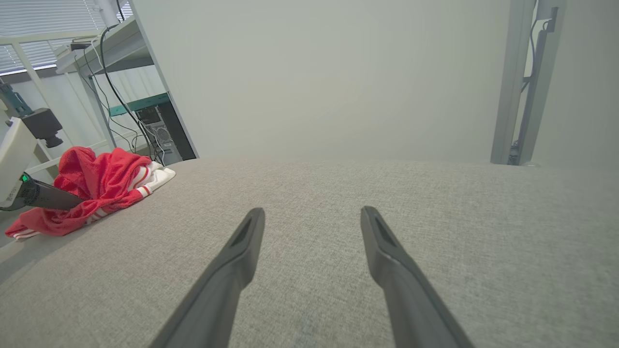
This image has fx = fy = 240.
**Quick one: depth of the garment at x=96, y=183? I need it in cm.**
29.8cm

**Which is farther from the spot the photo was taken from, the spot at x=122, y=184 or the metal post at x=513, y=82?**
the metal post at x=513, y=82

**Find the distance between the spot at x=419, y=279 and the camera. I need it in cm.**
6.9cm

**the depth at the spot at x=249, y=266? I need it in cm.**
8.1cm

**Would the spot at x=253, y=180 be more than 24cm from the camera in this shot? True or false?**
true

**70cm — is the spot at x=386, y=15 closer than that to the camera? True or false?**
true

